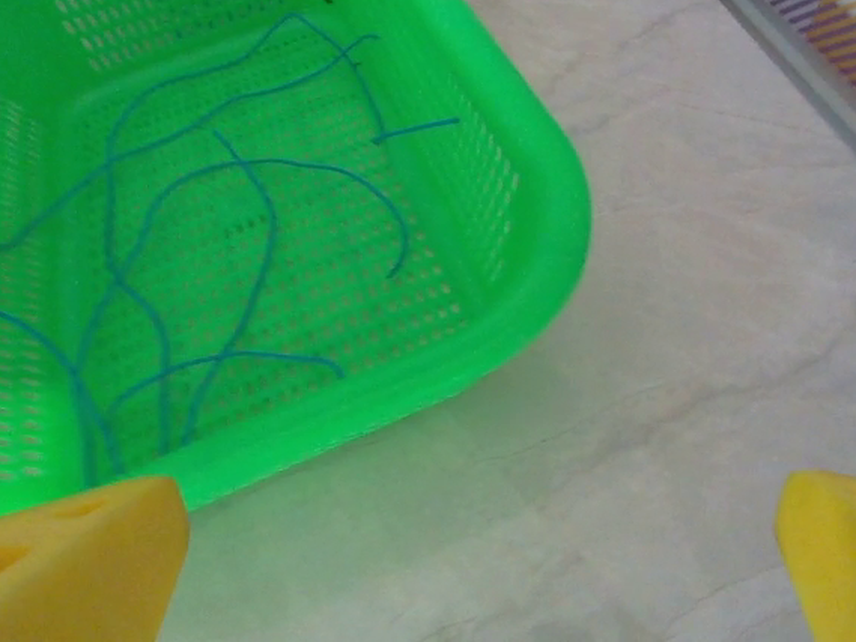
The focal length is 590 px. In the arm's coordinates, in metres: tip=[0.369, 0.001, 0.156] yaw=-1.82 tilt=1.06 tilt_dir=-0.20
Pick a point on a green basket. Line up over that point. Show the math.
Green basket: pixel (408, 244)
Going straight down, the gripper lands at: (516, 608)
Gap right in the image ≈ -0.046 m
Gap up in the image ≈ 0.162 m
Image right, in the arm's axes = (cos(yaw), sin(yaw)) = (cos(-1.82), sin(-1.82)) = (-0.247, -0.969)
Image up, in the arm's axes = (-sin(yaw), cos(yaw)) = (0.969, -0.247)
Move = gap right * image right + gap up * image up = -0.046 * (-0.247, -0.969) + 0.162 * (0.969, -0.247) = (0.168, 0.005) m
Target = tip + move = (0.369, 0.001) + (0.168, 0.005) = (0.537, 0.006) m
Distance to move = sqrt(0.168^2 + 0.005^2) = 0.168 m
Lined up already (within 0.02 m)? 0.168 >= 0.02, so no
